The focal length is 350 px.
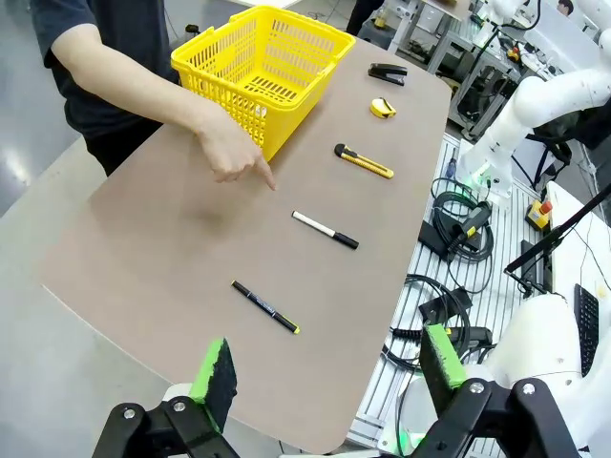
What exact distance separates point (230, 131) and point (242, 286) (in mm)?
244

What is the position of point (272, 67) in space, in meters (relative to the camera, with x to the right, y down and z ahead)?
(-0.080, -0.419, 0.810)

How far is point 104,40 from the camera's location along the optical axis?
22.87 inches

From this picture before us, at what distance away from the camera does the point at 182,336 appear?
49.3 centimetres

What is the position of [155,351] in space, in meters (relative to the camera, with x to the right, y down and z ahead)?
(-0.226, 0.182, 0.470)

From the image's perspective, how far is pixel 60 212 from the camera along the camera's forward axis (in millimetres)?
1455

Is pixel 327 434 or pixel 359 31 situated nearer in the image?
pixel 327 434

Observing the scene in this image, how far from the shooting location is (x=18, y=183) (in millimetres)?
1455

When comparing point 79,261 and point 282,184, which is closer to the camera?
point 79,261

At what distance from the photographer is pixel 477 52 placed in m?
1.946

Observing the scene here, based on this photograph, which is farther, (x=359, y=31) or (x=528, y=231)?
(x=359, y=31)

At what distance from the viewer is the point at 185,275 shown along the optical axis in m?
0.543

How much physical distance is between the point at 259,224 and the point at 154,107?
0.906 feet

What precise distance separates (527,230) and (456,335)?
0.562m

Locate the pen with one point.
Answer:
(264, 305)

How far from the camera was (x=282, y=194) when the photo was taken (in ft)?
2.189

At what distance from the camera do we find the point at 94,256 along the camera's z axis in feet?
1.697

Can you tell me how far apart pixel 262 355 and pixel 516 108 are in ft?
3.008
